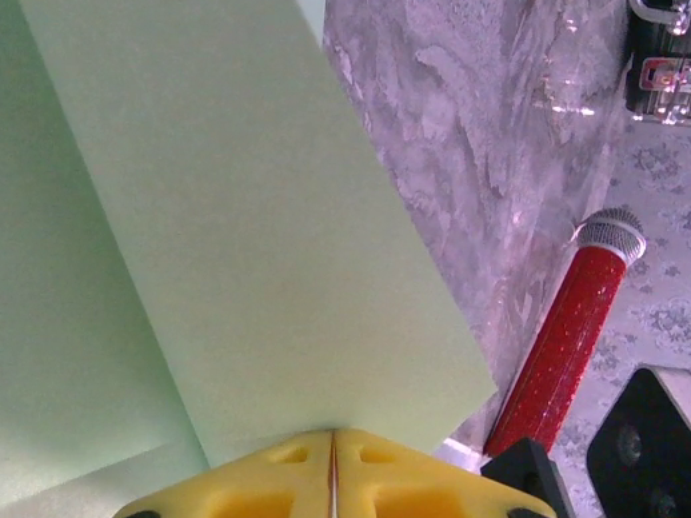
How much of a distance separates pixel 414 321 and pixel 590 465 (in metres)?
0.098

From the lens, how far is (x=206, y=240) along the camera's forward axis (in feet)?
0.262

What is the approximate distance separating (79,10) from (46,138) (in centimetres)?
1.7

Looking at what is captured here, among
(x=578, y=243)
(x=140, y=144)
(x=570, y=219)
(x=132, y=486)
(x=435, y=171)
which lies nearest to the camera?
(x=140, y=144)

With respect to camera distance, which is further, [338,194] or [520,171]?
[520,171]

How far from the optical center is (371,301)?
0.089 metres

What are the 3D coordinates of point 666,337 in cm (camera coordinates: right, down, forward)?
(36.5, 8.9, 60.6)

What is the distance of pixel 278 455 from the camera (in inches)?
3.11

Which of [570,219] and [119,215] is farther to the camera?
[570,219]

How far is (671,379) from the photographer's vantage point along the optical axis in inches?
5.03

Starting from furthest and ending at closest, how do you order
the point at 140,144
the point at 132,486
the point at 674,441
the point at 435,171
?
the point at 435,171
the point at 674,441
the point at 132,486
the point at 140,144

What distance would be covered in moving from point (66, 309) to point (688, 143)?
0.678m

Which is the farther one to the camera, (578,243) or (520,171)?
(578,243)

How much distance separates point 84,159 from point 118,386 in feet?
0.134

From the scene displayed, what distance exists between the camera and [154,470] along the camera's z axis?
0.103 m

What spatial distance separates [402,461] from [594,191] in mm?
458

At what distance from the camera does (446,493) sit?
0.070 meters

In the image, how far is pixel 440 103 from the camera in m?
0.167

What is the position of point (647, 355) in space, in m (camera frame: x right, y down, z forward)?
(0.351, 0.112, 0.617)

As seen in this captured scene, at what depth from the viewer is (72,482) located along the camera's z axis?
0.087 m

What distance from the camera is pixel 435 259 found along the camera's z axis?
201 mm

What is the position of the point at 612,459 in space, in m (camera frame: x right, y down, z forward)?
(0.072, 0.054, 0.143)

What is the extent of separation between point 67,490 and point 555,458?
68.6 centimetres
